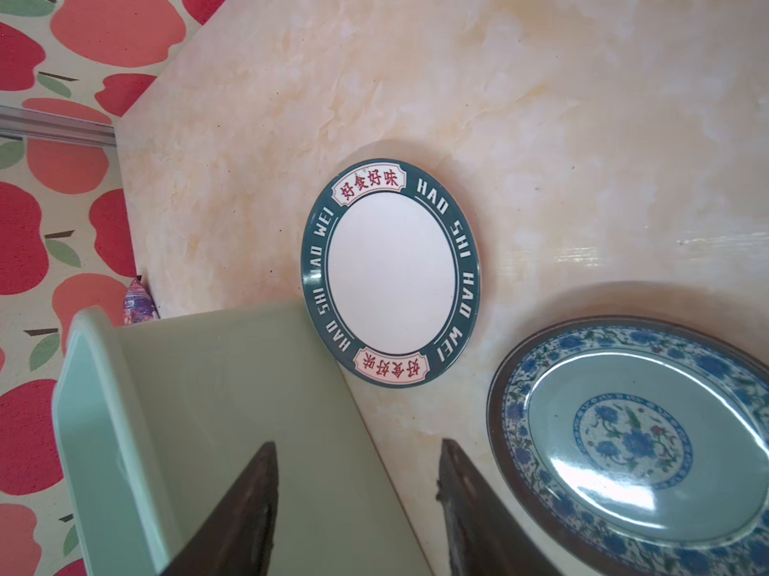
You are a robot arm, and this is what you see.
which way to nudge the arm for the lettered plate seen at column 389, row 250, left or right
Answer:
right
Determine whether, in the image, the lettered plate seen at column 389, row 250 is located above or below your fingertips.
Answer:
above
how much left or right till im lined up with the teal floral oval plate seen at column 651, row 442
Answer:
right by 17 cm
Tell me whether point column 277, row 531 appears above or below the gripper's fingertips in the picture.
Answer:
below
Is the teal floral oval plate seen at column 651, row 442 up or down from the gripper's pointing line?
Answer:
down
